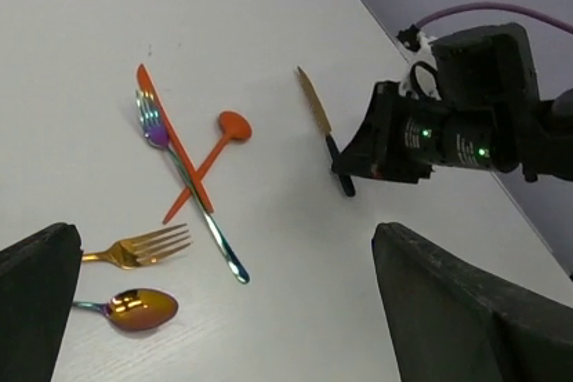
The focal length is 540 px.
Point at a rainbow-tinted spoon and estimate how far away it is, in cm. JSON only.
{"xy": [133, 309], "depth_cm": 41.1}
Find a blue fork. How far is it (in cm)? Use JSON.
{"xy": [216, 239], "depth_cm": 50.0}
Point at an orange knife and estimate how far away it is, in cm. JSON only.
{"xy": [162, 120], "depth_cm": 54.1}
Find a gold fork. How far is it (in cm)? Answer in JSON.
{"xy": [140, 246], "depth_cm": 45.6}
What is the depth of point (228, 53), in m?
0.660
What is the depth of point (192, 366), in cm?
42.5
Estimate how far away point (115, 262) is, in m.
0.438
